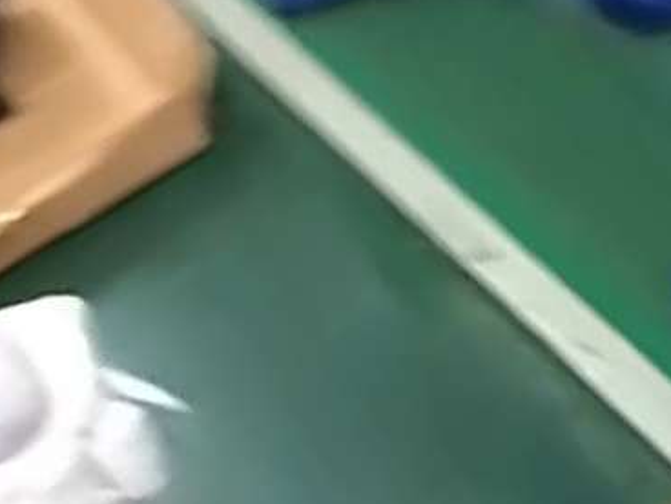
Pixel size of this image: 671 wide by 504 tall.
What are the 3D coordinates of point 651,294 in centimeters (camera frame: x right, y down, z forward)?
(19.1, 2.6, 72.4)

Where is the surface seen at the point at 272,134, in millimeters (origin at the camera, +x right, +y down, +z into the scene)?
(-34, -64, 657)

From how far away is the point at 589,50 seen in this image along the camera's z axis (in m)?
0.73

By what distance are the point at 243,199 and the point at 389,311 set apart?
0.11m

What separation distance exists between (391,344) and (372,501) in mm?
73

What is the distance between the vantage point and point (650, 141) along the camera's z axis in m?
0.72

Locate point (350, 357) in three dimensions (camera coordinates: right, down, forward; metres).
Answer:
(0.008, 0.049, 0.576)

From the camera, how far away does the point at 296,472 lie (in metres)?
0.56

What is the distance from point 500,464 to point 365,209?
149mm

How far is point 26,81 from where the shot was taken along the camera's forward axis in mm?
724

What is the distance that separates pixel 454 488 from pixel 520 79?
11.79 inches

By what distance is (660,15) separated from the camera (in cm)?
70.3

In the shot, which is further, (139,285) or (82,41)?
(82,41)

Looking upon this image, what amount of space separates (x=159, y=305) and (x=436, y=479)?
16.8 centimetres

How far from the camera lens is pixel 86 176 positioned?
0.61m

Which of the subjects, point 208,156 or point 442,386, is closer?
point 442,386

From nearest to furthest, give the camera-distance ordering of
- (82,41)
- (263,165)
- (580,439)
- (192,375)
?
(580,439)
(192,375)
(263,165)
(82,41)

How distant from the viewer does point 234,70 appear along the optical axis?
67.3 centimetres

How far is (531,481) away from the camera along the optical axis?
1.742ft

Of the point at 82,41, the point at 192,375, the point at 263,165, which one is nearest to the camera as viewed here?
the point at 192,375

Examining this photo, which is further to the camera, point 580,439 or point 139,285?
point 139,285

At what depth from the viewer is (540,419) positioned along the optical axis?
54.2 centimetres

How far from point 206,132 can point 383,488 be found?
221mm
